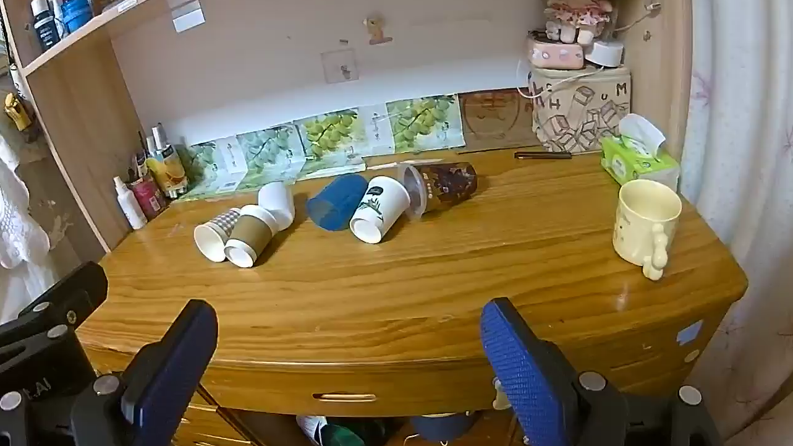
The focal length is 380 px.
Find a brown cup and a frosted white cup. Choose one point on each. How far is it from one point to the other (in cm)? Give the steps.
Brown cup: at (442, 185), depth ≈ 56.0 cm
Frosted white cup: at (387, 199), depth ≈ 56.1 cm
Gap across the image ≈ 8.5 cm
Depth gap = 56.1 - 56.0 = 0.1 cm
Distance = √(gap across the image² + depth gap²) = √(8.5² + 0.1²) = 8.5 cm
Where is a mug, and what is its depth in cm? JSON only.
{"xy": [638, 227], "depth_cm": 35.9}
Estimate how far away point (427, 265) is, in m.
0.500
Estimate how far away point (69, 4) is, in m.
0.525
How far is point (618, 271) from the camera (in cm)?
39.1
